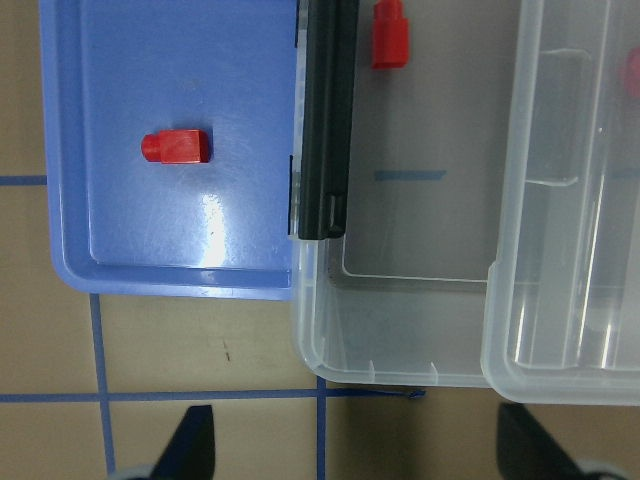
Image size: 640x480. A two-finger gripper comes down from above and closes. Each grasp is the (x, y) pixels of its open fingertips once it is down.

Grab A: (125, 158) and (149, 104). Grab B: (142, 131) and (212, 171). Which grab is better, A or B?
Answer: B

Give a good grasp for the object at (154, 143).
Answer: [[175, 121], [179, 173]]

